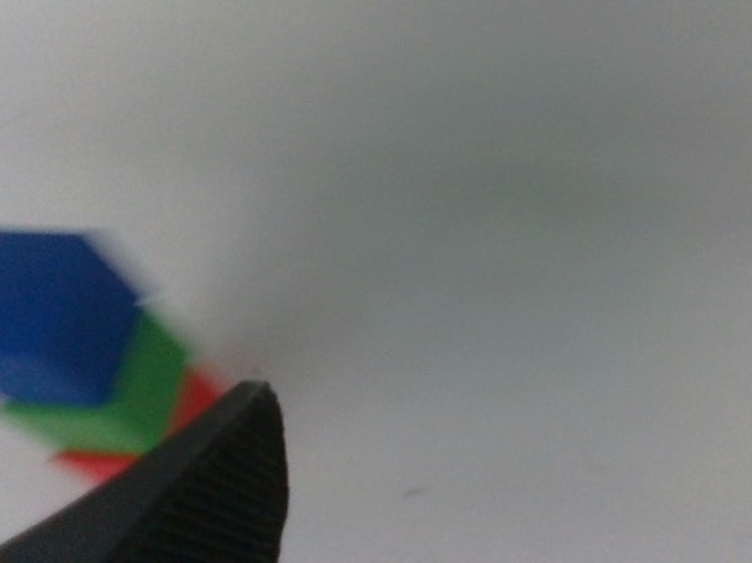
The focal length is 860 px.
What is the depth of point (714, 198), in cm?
49.1
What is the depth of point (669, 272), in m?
0.47
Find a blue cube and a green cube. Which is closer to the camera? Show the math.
Blue cube: at (39, 312), depth: about 30.8 cm
Green cube: at (120, 427), depth: about 34.5 cm
Comparison: 30.8 < 34.5
Closer: blue cube
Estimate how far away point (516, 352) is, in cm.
44.8
